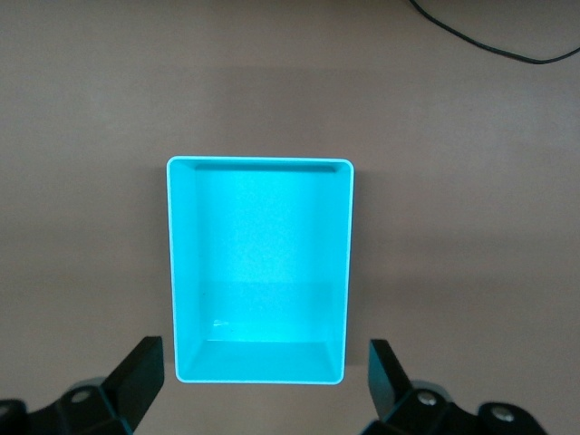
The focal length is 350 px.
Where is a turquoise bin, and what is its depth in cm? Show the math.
Position in the image: (260, 162)
Opposite edges: (171, 269), (349, 271)
Size in pixels = √((349 - 171)² + (271 - 269)²) = 178 px
Real size ≈ 24.4 cm
Depth = focal length · real size / size in pixels = 350 · 24.4 / 178 = 48.0 cm
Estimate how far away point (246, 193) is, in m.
0.55
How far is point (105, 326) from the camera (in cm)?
58.9
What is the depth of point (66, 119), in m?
0.54
